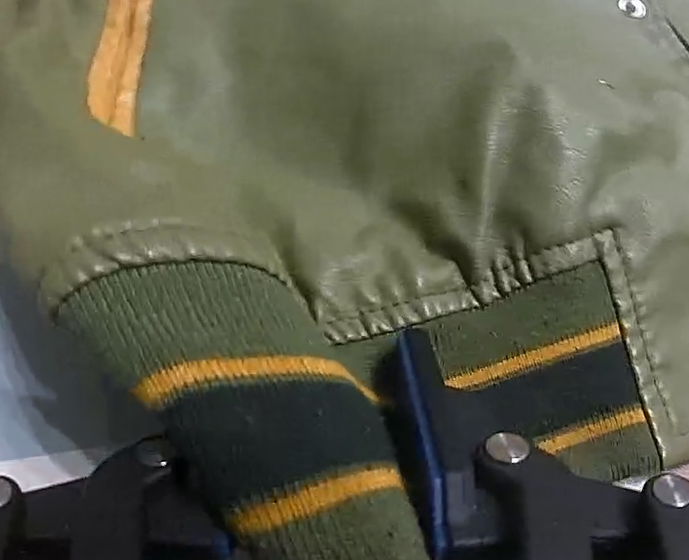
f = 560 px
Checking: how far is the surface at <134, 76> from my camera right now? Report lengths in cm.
It's roughly 15.1 cm from the lens.
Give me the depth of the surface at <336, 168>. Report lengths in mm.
Roughly 142 mm.
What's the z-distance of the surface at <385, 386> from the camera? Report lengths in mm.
113 mm, roughly.
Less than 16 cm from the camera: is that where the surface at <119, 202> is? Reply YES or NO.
YES.
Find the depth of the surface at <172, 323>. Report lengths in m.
That's 0.089 m.
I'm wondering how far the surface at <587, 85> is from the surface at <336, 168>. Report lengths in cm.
My estimate is 8.2 cm.
